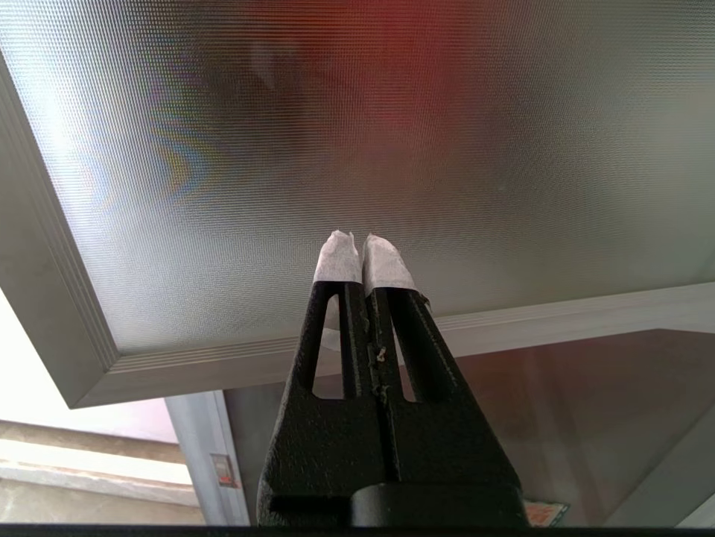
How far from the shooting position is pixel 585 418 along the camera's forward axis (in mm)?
471

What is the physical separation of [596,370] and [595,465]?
0.500 feet

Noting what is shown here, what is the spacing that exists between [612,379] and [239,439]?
0.396m

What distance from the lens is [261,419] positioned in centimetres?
52.8

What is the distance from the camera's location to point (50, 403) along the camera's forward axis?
95.8 cm

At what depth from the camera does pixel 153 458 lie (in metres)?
1.012

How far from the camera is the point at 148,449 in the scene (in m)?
1.016

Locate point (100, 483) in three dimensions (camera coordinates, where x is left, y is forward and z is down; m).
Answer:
(0.608, 1.081, 0.509)

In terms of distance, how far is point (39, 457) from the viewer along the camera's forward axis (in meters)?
1.041

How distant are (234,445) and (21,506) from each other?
903 mm

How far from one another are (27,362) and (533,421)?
89.4 centimetres

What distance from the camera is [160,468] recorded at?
1028mm

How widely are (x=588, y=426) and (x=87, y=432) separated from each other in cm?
100.7

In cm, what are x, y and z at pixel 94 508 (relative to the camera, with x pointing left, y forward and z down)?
(62.8, 108.6, 57.2)

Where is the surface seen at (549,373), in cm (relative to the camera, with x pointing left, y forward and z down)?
(-16.7, 43.6, 9.2)

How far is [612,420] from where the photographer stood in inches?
18.45

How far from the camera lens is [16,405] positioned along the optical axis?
974mm
